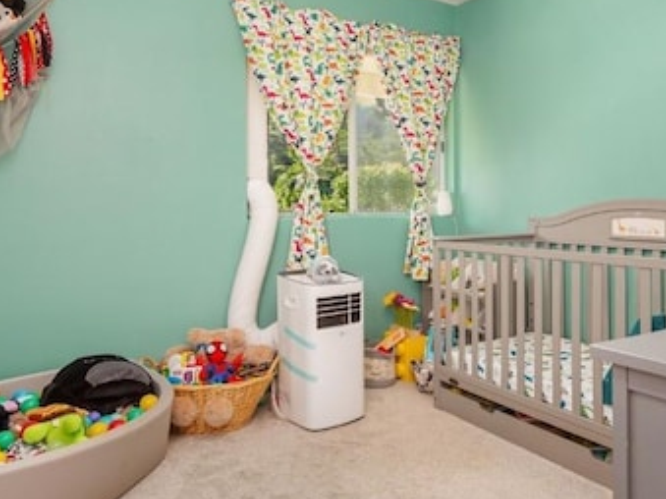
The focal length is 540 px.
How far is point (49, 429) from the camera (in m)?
1.85
